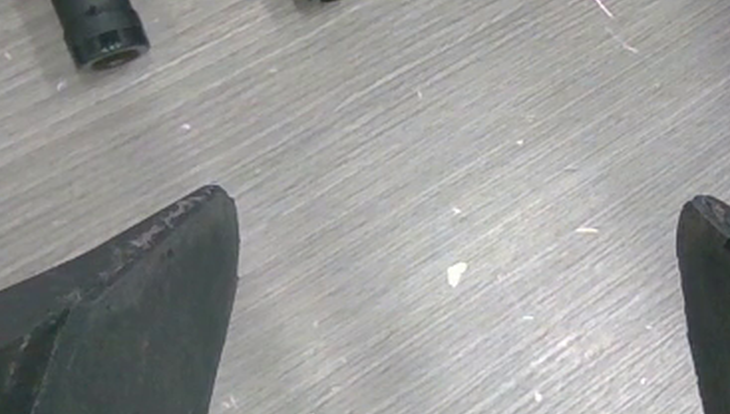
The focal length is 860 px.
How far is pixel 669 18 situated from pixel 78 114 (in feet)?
0.924

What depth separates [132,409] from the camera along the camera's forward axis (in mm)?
110

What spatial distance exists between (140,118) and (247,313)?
0.094 meters

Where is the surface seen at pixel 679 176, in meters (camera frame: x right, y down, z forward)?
(0.152, -0.014, 0.401)

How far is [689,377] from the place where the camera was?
1.263ft

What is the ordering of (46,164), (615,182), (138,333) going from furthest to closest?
1. (615,182)
2. (46,164)
3. (138,333)

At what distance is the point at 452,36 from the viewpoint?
0.399 meters

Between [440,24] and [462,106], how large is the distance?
0.041 metres

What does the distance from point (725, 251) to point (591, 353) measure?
27.7cm

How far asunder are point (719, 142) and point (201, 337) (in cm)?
33.9

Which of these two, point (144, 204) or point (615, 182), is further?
point (615, 182)

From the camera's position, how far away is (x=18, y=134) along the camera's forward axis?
36.8 cm

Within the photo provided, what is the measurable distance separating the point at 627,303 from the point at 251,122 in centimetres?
18.7

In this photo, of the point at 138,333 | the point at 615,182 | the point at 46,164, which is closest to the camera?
the point at 138,333

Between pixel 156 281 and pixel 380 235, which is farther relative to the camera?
pixel 380 235

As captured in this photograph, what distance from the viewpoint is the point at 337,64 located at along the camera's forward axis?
15.32 inches

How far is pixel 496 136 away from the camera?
0.393 m

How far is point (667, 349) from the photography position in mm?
386

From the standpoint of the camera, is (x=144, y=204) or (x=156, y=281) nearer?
(x=156, y=281)

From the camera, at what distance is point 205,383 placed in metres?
0.141

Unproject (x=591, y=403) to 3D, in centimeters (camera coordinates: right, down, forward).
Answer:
(10.0, 8.5, 37.7)

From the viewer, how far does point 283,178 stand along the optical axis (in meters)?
0.378

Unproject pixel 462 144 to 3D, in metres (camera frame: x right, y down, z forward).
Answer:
(0.045, -0.029, 0.390)
